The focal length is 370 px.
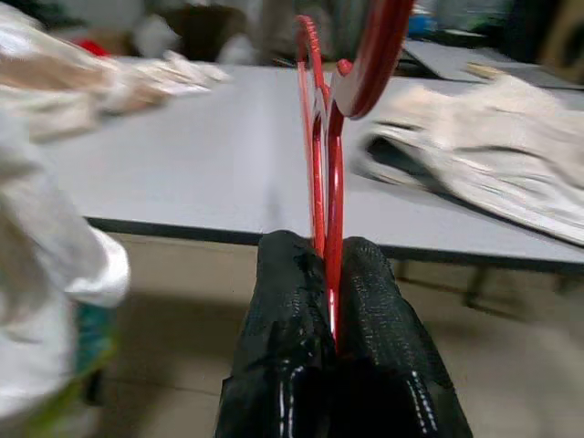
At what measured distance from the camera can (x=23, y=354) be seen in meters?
0.286

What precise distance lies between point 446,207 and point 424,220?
43 mm

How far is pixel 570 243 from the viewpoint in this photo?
1.177 ft

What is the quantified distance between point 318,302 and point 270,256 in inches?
0.66

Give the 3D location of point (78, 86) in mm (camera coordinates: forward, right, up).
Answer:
(545, -325, 193)

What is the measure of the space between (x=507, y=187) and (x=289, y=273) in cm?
42.8

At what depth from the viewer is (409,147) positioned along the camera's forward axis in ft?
1.397

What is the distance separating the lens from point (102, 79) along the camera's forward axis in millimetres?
565

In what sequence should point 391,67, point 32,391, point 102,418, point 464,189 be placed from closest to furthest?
point 391,67
point 32,391
point 464,189
point 102,418

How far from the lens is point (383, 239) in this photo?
1.148 feet

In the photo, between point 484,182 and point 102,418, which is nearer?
point 484,182

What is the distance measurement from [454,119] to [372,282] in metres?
0.578

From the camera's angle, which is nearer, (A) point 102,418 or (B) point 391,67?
(B) point 391,67

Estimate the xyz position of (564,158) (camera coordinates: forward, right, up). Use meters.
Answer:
(0.462, 0.345, 0.071)

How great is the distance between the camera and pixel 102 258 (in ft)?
1.041

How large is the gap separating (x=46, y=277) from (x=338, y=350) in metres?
0.301

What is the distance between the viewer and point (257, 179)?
0.421 meters

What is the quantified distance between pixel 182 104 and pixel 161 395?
0.714 meters

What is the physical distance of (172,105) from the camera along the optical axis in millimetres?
646

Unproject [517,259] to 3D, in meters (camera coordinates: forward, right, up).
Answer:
(0.343, 0.212, -0.043)

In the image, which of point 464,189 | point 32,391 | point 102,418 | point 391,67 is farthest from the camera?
point 102,418

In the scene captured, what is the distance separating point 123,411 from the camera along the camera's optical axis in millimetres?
872

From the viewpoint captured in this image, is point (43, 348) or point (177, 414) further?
point (177, 414)
